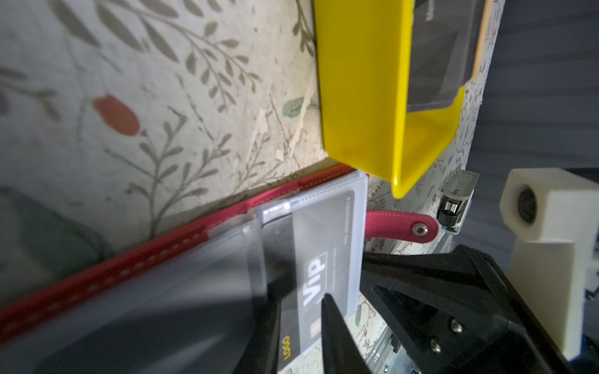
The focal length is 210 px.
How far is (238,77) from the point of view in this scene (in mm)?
69

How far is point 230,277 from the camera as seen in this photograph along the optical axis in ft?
0.25

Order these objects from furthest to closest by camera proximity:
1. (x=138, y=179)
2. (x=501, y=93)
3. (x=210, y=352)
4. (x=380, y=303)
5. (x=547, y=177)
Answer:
(x=501, y=93) > (x=380, y=303) > (x=547, y=177) > (x=210, y=352) > (x=138, y=179)

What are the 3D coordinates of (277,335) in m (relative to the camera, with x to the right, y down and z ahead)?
(-0.008, 0.052, 0.079)

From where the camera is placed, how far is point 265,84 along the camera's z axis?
0.250 feet

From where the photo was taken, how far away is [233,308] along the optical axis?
0.08 metres

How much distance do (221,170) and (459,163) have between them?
1.588 ft

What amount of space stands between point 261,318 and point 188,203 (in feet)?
0.16

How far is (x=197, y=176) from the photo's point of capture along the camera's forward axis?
6.6 cm

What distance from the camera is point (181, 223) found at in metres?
0.07

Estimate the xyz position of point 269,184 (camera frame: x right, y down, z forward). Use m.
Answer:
(-0.013, -0.001, 0.088)

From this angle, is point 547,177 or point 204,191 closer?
point 204,191

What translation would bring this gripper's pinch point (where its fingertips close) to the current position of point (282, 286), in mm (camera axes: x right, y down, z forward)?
(-7, -9, 1)

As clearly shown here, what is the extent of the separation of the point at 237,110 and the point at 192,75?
0.02 meters

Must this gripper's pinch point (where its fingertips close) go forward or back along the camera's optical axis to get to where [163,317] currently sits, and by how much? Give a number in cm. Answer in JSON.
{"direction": "back", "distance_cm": 3.0}

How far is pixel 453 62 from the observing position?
8.2cm

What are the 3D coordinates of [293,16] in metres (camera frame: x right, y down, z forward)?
(-0.002, -0.060, 0.078)

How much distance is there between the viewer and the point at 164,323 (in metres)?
0.07

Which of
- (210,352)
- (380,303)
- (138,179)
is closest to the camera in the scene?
(138,179)

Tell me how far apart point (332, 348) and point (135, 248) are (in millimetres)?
65

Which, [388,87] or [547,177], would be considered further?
[547,177]

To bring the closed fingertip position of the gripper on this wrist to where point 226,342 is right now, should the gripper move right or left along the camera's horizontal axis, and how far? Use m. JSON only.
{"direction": "left", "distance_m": 0.028}

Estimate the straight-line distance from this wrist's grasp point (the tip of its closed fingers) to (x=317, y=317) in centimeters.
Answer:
3.2

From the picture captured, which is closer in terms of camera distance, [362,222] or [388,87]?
[388,87]

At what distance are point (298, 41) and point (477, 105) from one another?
19.81 inches

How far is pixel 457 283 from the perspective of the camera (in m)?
0.14

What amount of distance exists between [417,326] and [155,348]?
0.16 meters
